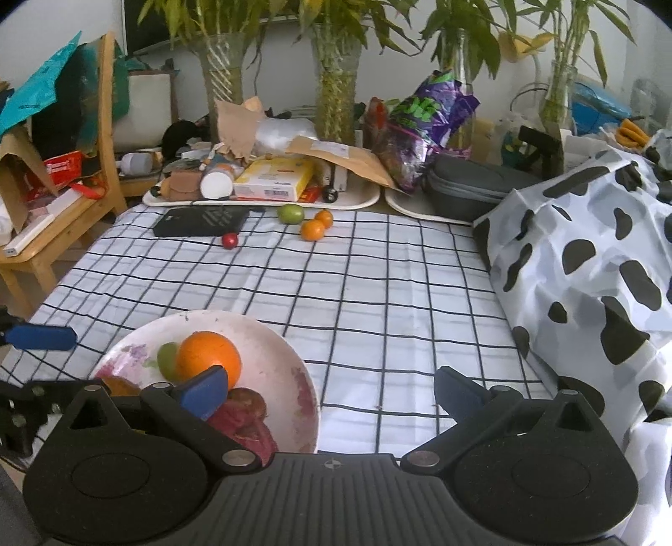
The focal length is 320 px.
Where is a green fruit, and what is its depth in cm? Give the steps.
Pixel: (290, 213)
Endpoints: (277, 214), (303, 214)
Apparent size = 303 - 277 = 26 px
Actual size: about 3.7 cm
Distance from the camera = focal length * actual size / apparent size = 320 * 3.7 / 26 = 45.5 cm
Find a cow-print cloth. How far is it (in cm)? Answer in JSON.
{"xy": [575, 249], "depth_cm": 27.6}
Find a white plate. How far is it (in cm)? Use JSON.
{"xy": [274, 370], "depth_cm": 24.4}
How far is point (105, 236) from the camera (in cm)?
42.6
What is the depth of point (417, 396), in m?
0.242
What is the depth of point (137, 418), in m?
0.073
